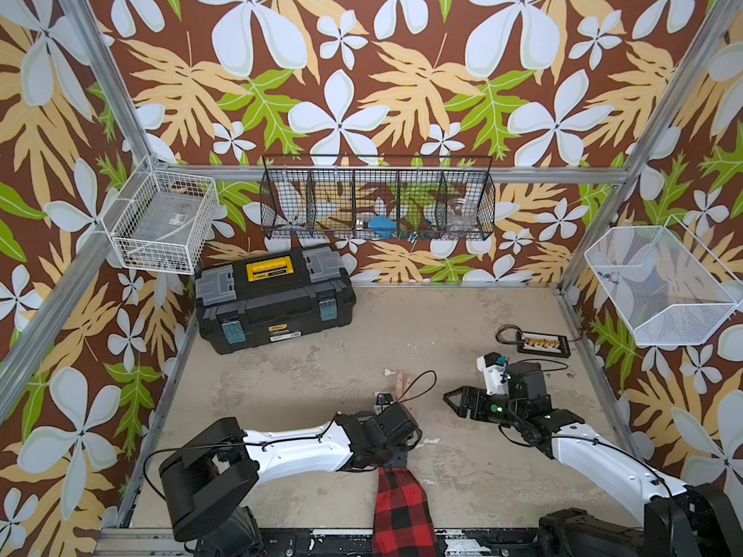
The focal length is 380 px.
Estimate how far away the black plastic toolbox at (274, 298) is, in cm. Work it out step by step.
Endpoints: (265, 255), (283, 340)
Actual span ≈ 24.0 cm
Span in pixels = √((283 − 265)² + (340 − 255)²) = 87 px
Depth = focal length × actual span / span in pixels = 380 × 24.0 / 87 = 104.8 cm
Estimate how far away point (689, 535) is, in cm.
41.5
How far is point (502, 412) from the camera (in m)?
0.74
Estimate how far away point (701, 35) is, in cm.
73.7
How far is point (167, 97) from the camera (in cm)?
82.8
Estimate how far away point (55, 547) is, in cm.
66.1
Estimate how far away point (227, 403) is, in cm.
96.8
